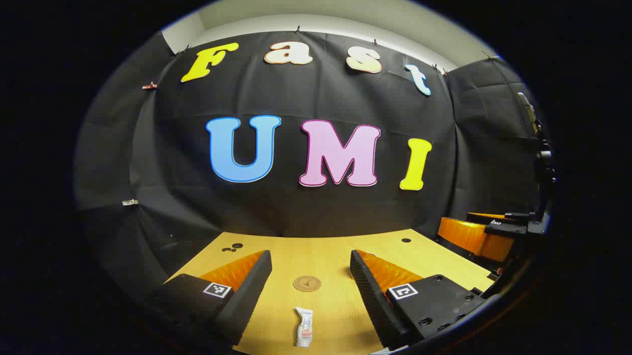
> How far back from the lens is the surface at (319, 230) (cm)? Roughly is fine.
74 centimeters from the camera.
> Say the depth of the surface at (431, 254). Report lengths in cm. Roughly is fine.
Close to 50 centimeters.
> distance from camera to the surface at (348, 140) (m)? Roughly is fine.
0.67 meters from the camera.
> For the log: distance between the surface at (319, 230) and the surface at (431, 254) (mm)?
Roughly 558 millimeters in a straight line.
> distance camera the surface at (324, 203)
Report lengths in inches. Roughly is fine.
Close to 28 inches.
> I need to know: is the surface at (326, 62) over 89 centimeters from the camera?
no
